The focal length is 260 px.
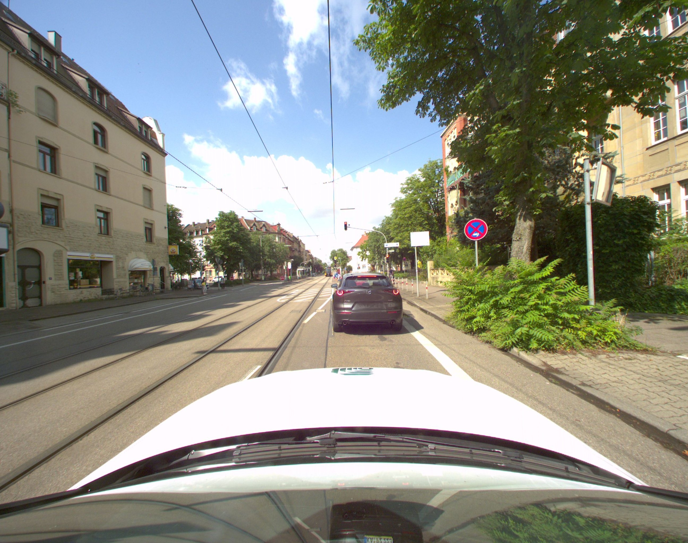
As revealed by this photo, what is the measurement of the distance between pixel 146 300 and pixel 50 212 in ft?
31.3

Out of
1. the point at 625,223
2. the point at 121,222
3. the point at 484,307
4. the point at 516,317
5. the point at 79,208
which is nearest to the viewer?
the point at 516,317

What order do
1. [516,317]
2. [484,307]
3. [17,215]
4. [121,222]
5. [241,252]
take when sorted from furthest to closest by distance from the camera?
[241,252] → [121,222] → [17,215] → [484,307] → [516,317]

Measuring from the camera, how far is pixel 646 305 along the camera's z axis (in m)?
6.91

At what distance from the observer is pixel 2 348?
22.5 ft

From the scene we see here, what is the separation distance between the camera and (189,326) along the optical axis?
8.10 metres

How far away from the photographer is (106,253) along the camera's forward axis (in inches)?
818

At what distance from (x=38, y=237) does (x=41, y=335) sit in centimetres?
1208

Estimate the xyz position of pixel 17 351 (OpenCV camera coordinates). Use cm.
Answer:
(-812, 196, 631)

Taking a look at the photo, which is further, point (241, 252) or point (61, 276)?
point (241, 252)

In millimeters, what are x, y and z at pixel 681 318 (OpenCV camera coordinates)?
(7538, 1090, 5838)

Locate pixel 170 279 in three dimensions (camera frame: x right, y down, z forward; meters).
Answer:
(-19.78, 1.04, 28.49)

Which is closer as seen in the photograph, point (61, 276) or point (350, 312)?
point (350, 312)

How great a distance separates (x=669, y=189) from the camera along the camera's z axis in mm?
10403

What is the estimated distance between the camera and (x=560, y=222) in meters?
7.91

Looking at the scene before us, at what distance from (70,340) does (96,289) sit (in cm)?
1699

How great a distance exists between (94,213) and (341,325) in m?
24.5

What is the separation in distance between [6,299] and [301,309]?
1729cm

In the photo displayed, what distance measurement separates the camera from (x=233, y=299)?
18.2 metres

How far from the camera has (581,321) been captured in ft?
15.8

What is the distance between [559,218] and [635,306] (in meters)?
3.00

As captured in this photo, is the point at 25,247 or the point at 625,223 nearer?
the point at 625,223

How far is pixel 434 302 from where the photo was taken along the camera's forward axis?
1179 cm
